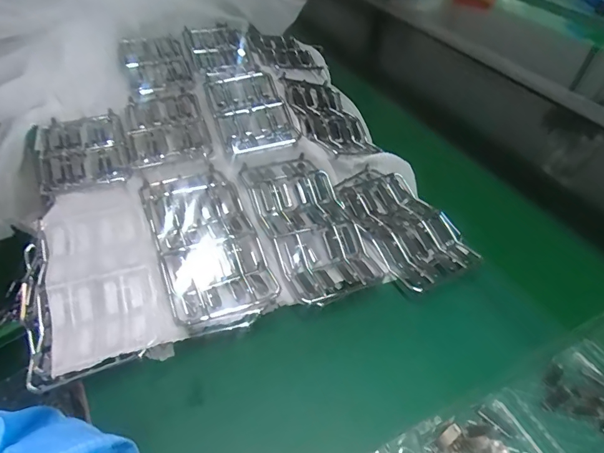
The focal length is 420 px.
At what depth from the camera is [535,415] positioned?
0.319 m

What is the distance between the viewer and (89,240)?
385 millimetres

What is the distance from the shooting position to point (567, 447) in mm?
305

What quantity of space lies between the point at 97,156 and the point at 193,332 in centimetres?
31.1

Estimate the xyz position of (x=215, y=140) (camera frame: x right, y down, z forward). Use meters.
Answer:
(-0.105, -0.105, 0.506)

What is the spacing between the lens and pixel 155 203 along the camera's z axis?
0.420 metres

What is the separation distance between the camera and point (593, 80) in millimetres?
1233

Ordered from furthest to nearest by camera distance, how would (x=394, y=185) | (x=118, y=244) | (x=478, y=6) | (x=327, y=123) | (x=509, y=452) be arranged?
(x=478, y=6) > (x=327, y=123) > (x=394, y=185) > (x=118, y=244) > (x=509, y=452)

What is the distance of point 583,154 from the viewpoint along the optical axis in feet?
4.929

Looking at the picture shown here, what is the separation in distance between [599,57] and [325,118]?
1.068m

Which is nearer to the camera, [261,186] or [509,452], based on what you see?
[509,452]

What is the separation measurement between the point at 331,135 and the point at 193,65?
0.989 feet

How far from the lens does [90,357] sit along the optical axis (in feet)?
1.009

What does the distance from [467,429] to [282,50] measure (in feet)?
2.090

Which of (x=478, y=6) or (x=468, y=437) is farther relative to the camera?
(x=478, y=6)

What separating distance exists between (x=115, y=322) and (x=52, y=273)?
0.256 ft

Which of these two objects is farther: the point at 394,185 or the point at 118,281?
the point at 394,185

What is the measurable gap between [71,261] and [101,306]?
0.060 metres

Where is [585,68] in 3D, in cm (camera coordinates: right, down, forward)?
(83.0, -46.1, 121.8)

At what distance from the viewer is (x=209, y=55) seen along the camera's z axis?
2.257 ft

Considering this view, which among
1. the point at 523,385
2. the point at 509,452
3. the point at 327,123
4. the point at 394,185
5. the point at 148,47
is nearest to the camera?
the point at 509,452

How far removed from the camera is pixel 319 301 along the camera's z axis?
14.33 inches

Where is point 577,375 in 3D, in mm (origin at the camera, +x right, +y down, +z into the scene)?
(227, 122, 343)
